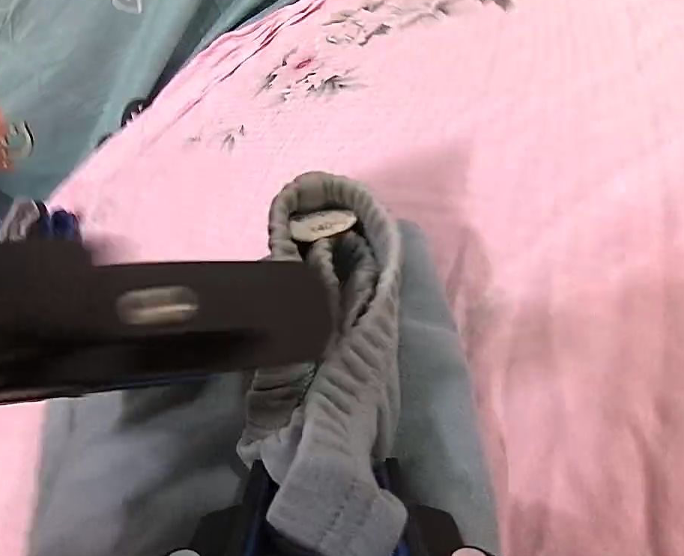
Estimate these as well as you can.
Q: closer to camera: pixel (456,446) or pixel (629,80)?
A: pixel (456,446)
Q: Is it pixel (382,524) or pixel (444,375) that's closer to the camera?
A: pixel (382,524)
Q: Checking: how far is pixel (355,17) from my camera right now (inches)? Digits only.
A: 16.6
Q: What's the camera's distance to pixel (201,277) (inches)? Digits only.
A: 2.8
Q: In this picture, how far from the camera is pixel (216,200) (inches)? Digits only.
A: 13.4
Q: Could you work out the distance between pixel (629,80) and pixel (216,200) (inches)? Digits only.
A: 11.3
